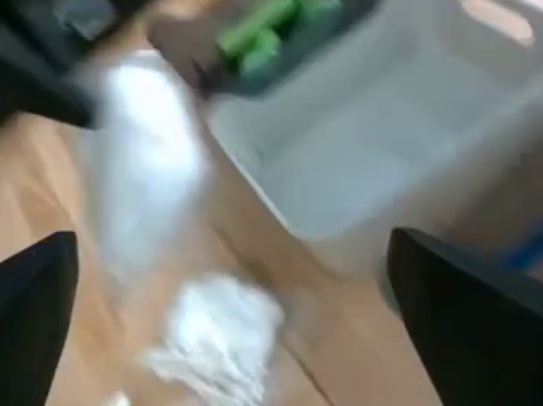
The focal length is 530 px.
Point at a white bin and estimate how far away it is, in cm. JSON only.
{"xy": [379, 139], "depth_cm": 39.3}
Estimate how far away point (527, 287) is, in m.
0.08
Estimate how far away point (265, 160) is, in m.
0.42
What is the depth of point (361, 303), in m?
0.34
